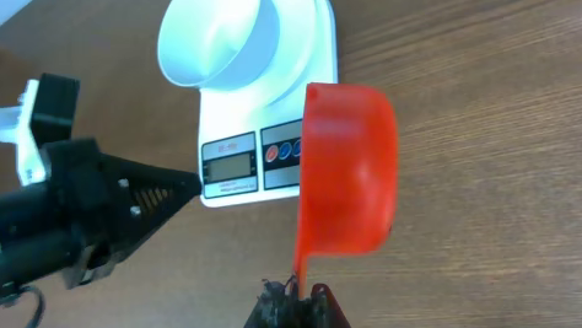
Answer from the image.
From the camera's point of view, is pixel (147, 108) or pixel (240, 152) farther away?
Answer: Pixel (147, 108).
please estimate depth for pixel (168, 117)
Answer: 47.9 centimeters.
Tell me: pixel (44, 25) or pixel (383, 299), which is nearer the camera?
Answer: Pixel (383, 299).
